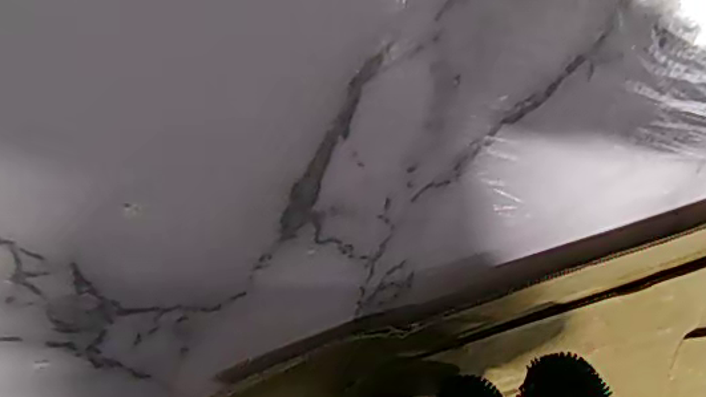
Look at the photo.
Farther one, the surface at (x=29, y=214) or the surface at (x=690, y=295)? the surface at (x=690, y=295)
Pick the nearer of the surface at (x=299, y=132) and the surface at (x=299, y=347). the surface at (x=299, y=132)
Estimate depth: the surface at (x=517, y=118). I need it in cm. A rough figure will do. ~11 cm
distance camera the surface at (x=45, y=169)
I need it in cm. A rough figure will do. ~8 cm
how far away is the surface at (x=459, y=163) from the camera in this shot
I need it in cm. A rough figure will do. ~11 cm
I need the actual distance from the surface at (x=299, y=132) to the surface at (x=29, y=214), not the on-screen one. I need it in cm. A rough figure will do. ~3 cm
